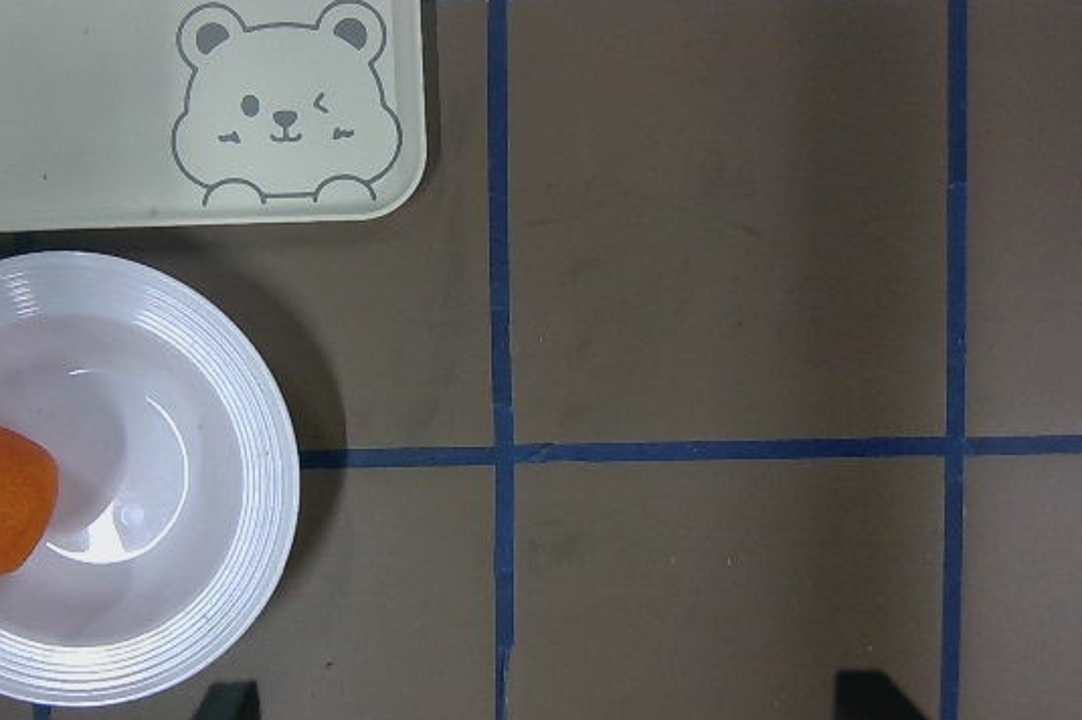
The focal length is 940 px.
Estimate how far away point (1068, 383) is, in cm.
49.2
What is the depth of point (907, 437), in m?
0.492
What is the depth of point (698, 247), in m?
0.484
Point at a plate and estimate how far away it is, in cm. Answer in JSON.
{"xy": [87, 352], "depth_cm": 46.9}
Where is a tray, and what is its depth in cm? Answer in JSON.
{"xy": [106, 49], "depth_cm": 46.8}
